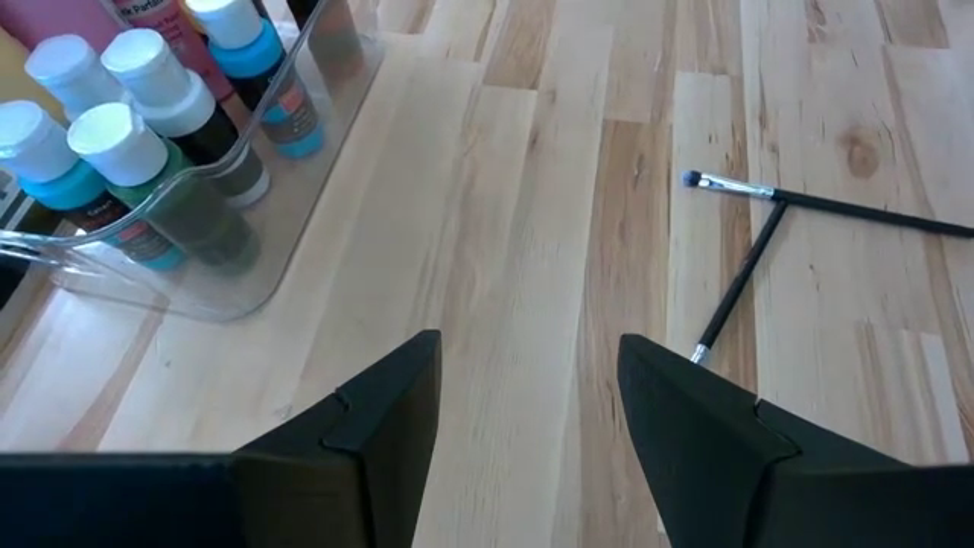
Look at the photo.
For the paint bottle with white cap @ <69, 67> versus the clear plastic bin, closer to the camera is the paint bottle with white cap.
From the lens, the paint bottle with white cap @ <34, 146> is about 195 millimetres away.
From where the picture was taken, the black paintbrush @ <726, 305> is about 250 millimetres away.
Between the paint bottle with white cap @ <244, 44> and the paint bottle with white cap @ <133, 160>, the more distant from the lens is the paint bottle with white cap @ <244, 44>.
